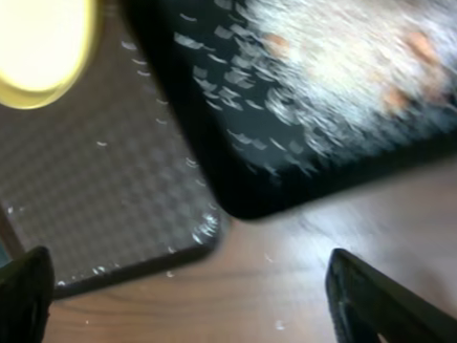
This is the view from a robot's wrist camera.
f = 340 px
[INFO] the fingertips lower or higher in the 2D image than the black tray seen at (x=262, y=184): lower
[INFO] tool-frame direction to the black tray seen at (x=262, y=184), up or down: down
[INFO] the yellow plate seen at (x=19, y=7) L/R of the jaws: left
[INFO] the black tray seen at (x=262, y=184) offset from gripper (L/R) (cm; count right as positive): +5.6
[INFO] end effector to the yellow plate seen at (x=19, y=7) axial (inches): 10.7
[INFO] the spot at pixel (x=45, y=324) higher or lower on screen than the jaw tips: lower
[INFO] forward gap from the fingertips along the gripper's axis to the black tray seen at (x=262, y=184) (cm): 15.0
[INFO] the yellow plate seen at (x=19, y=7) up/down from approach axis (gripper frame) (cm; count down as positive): -6.3
